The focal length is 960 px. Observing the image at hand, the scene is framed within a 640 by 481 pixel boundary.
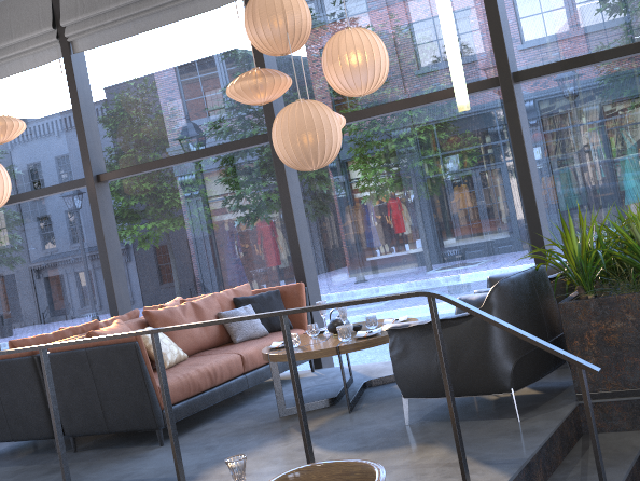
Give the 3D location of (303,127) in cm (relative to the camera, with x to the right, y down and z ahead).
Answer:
(-11, -73, 617)

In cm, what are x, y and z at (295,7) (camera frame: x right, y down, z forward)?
(-16, -158, 639)

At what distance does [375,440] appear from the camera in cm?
524

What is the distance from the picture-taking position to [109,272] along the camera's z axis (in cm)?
906

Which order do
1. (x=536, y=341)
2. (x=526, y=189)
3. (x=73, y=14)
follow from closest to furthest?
(x=536, y=341) < (x=526, y=189) < (x=73, y=14)

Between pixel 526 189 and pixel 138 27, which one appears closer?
pixel 526 189

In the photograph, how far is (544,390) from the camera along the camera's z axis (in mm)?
5609

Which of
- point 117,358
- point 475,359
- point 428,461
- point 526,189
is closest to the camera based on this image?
point 428,461

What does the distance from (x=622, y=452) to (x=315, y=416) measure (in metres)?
2.09

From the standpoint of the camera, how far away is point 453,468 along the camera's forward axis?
4.42 metres

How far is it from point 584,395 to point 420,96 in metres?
4.03

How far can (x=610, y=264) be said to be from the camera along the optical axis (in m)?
5.56

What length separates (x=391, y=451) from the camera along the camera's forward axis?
4949 mm

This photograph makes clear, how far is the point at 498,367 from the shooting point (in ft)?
16.5

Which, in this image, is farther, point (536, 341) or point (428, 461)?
point (428, 461)

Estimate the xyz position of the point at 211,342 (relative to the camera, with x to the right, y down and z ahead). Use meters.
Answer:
(-0.84, 0.79, 7.49)

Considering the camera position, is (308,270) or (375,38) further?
(308,270)

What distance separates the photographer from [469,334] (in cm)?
509

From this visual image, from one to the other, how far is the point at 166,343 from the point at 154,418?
2.69 ft

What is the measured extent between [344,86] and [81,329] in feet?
8.61

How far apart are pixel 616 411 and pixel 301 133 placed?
8.45ft

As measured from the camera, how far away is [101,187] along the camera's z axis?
29.9 ft

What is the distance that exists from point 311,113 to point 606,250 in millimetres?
2135
